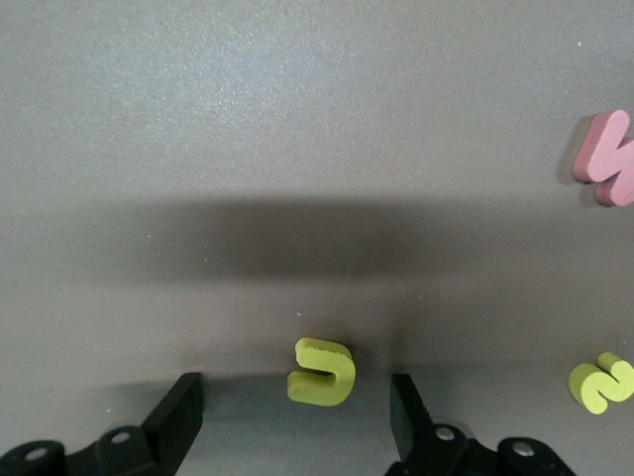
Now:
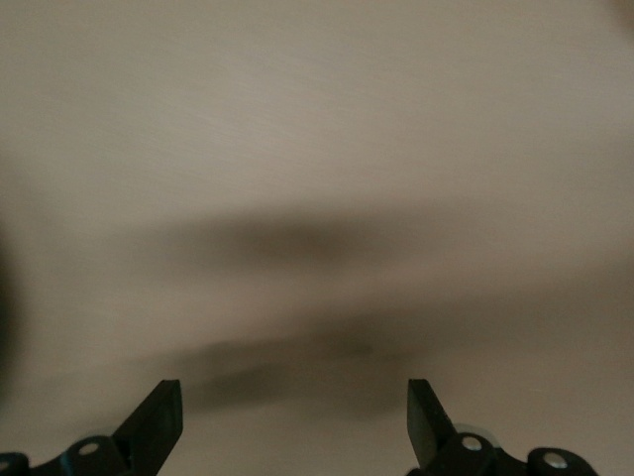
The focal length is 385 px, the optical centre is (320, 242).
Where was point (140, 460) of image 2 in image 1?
on the gripper
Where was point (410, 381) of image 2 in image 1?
on the gripper
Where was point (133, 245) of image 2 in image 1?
out of view
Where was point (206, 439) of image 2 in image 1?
out of view
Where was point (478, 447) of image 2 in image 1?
on the gripper
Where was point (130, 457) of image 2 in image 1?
on the gripper
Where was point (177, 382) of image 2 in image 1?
on the gripper
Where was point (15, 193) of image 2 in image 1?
out of view
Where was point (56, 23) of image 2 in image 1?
out of view
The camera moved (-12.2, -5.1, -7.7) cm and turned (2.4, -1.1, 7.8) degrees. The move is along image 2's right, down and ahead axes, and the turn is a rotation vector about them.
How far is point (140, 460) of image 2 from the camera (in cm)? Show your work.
Match in image 1: it moves with the camera, so can't triangulate
Estimated depth ≈ 11.5 cm
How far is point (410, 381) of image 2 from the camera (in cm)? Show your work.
Match in image 1: it moves with the camera, so can't triangulate
Estimated depth ≈ 14.5 cm
